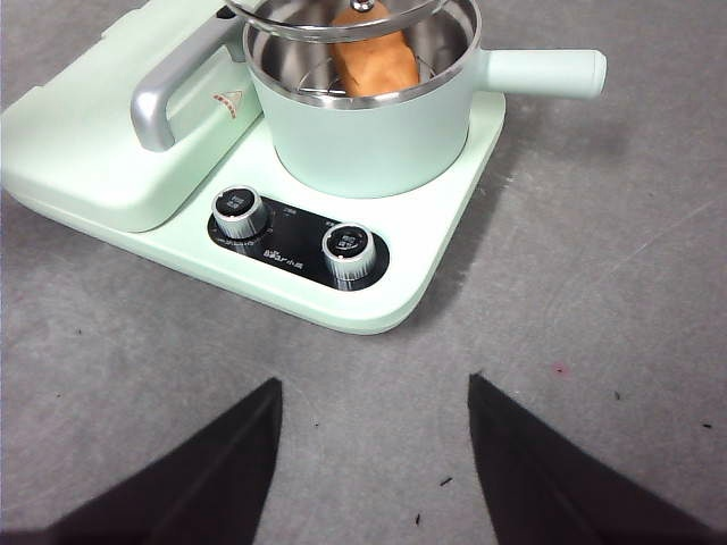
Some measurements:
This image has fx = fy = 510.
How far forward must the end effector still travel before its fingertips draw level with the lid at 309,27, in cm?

Around 23.3 centimeters to go.

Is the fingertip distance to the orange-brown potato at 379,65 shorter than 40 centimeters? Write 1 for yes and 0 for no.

1

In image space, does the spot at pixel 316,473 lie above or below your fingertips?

The spot at pixel 316,473 appears below the fingertips in the image.

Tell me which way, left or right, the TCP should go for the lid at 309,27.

The answer is left.

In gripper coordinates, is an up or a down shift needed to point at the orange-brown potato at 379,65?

Move the gripper up.

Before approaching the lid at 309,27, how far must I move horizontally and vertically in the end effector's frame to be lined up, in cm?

Go 3.8 centimeters left and 9.6 centimeters up.

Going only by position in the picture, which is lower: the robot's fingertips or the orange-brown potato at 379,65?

In the picture, the robot's fingertips appear lower than the orange-brown potato at 379,65.

